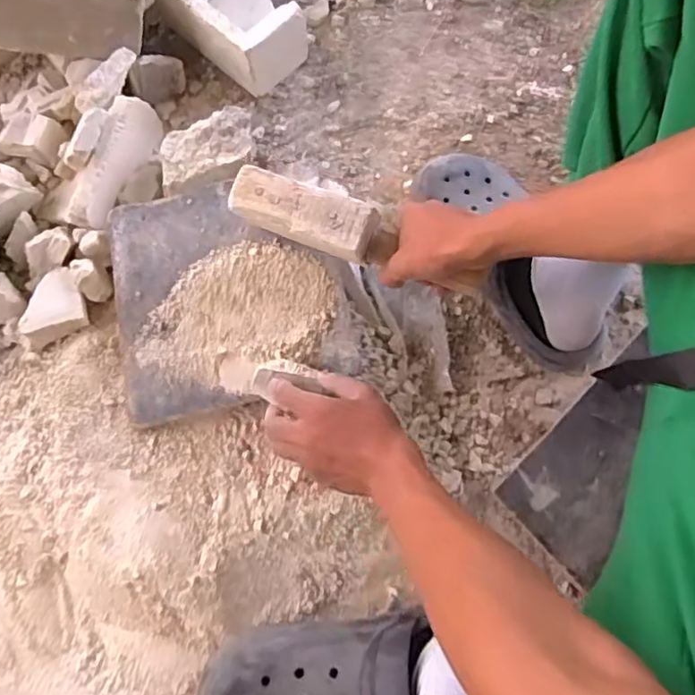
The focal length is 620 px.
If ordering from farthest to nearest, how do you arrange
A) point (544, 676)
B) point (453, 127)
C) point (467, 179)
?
1. point (453, 127)
2. point (467, 179)
3. point (544, 676)

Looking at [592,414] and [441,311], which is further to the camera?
[441,311]

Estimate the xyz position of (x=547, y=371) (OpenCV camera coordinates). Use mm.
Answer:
(217, 19, 689)

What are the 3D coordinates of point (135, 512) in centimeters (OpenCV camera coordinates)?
(-20.0, 14.7, 62.3)

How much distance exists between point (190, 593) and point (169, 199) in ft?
1.29

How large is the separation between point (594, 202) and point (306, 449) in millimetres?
307

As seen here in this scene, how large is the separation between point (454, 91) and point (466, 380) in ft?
1.21

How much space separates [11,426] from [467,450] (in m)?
0.48

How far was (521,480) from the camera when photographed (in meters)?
0.56

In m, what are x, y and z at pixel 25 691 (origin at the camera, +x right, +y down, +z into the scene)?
(-0.282, 0.291, 0.610)

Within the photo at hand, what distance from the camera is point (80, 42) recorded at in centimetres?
70.0

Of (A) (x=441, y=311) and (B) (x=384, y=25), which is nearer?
(A) (x=441, y=311)

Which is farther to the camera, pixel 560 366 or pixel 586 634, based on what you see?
pixel 560 366

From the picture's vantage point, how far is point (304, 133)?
2.534 ft

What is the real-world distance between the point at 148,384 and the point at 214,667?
25.5 cm

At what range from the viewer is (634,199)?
0.40 m

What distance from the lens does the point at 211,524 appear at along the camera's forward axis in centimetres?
62.5

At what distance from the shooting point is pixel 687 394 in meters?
0.41

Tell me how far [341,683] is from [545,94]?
661 mm

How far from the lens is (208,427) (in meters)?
0.66

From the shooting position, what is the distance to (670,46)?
0.39 m

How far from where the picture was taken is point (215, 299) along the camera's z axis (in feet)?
2.15

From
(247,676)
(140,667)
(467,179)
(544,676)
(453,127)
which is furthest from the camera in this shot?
(453,127)
